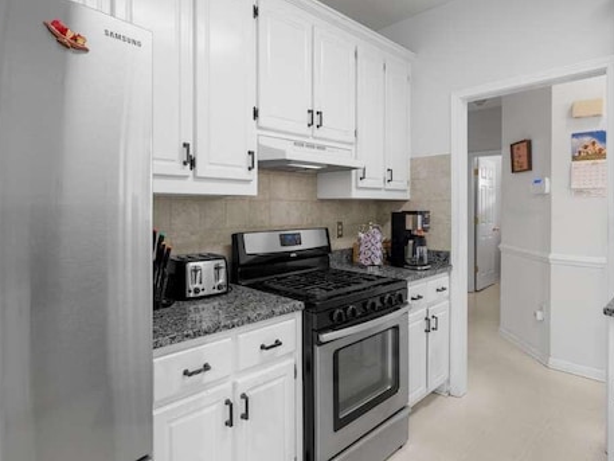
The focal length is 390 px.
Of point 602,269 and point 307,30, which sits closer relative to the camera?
point 307,30

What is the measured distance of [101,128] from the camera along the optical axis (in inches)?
38.8

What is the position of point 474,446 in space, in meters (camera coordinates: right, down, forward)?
(0.96, 1.25, 2.39)

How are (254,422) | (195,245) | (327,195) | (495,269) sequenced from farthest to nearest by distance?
(495,269) > (327,195) > (195,245) > (254,422)

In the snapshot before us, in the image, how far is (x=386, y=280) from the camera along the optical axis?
7.35ft

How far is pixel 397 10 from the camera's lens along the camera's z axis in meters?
2.96

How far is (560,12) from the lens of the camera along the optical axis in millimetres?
2378

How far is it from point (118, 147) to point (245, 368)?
1.00 metres

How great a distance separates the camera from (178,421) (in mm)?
1378

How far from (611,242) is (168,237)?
7.93ft

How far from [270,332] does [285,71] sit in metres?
1.36

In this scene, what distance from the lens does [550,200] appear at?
3520 mm

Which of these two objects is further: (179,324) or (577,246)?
(577,246)

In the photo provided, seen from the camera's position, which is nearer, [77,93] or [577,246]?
[77,93]

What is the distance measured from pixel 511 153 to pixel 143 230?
396 cm

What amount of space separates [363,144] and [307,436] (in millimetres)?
1763

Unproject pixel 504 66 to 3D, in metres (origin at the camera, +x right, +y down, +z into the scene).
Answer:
(1.31, -1.10, 2.63)

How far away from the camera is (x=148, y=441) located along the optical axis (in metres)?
1.16

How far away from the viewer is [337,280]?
88.7 inches

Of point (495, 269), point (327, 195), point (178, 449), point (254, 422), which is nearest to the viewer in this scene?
point (178, 449)

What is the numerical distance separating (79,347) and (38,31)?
0.77 meters

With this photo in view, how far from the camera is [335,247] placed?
2956 mm

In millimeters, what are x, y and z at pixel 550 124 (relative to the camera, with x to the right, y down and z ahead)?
(2101, -932, 3474)
